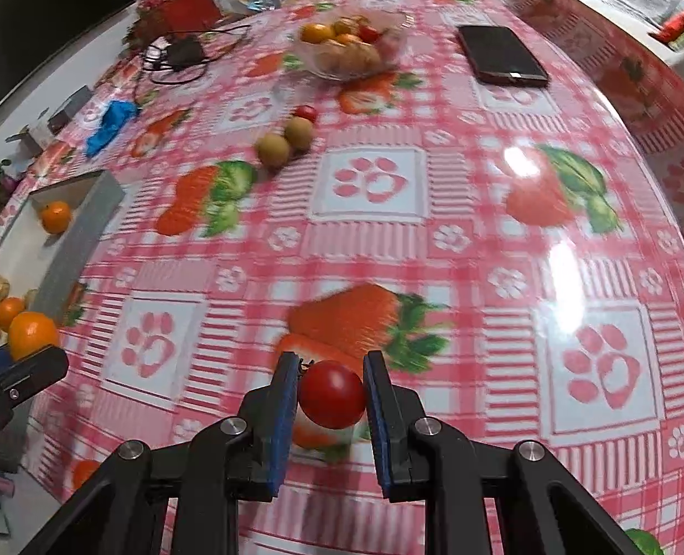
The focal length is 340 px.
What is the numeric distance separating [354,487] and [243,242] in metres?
0.153

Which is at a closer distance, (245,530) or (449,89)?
(245,530)

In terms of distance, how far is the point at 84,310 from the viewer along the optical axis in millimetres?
208

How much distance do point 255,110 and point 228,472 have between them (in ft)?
1.034

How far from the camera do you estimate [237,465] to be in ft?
0.217

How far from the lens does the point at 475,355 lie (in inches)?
5.68

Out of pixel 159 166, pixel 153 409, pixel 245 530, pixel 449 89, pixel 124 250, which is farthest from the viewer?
pixel 159 166

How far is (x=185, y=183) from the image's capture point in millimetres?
256

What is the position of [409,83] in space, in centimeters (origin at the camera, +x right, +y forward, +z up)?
(6.3, 27.2, 17.7)

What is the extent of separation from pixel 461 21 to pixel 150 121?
44.0 cm

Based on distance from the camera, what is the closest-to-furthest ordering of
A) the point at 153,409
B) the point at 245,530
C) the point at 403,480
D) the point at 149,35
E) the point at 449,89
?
the point at 403,480 < the point at 245,530 < the point at 153,409 < the point at 449,89 < the point at 149,35

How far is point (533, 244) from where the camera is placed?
0.166m

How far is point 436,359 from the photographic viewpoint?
0.483 feet

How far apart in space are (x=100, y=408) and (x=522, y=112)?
0.373 meters

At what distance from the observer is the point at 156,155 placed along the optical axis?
0.977ft

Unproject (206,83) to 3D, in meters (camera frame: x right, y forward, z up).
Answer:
(-0.178, 0.374, 0.257)

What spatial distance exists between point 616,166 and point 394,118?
17.8 cm

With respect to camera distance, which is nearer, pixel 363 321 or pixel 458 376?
pixel 458 376

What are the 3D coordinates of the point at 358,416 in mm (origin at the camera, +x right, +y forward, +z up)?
(6, 109, -47)

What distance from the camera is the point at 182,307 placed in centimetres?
19.0

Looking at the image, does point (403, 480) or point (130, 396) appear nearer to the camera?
point (403, 480)

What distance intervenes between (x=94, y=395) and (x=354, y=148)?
0.245 metres

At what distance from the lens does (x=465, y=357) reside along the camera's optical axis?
5.71 inches
